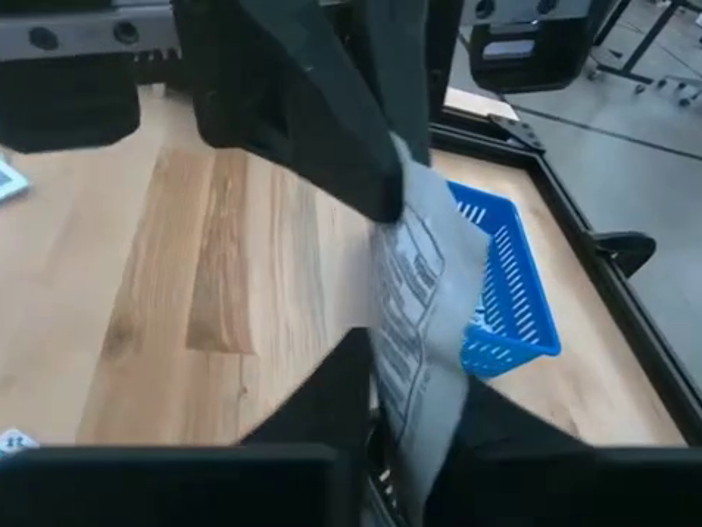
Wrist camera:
In the comparison between the packet @ (x=420, y=323) and the blue basket @ (x=502, y=293), the closer to the camera is the packet.
In the comparison between the table @ (x=202, y=264) and the spot at pixel (x=626, y=373), the closer to the camera is the table @ (x=202, y=264).
In the comparison between the spot at pixel (x=509, y=22) and the spot at pixel (x=268, y=106), the closer to the camera is the spot at pixel (x=268, y=106).
In the comparison between the spot at pixel (x=280, y=299) and the spot at pixel (x=518, y=221), the closer to the camera is the spot at pixel (x=280, y=299).
In the comparison between the spot at pixel (x=604, y=284) and the spot at pixel (x=265, y=303), the closer to the camera is the spot at pixel (x=265, y=303).
